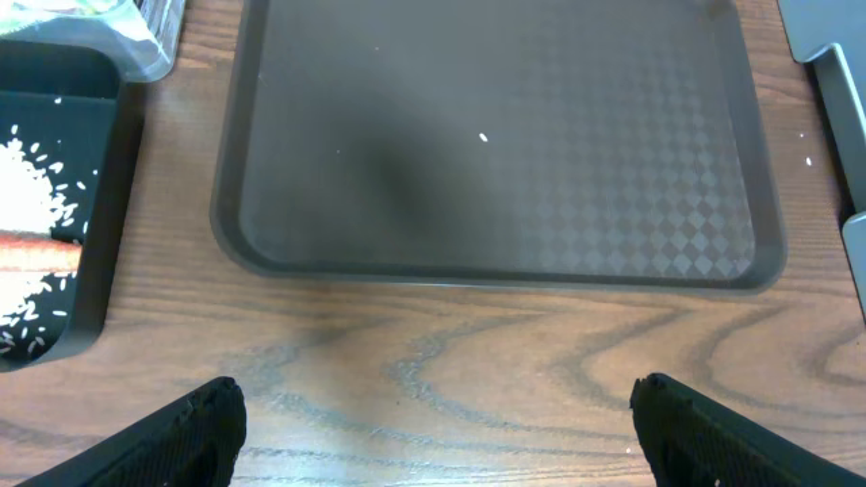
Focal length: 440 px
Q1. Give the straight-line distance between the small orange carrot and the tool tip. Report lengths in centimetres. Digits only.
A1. 28.3

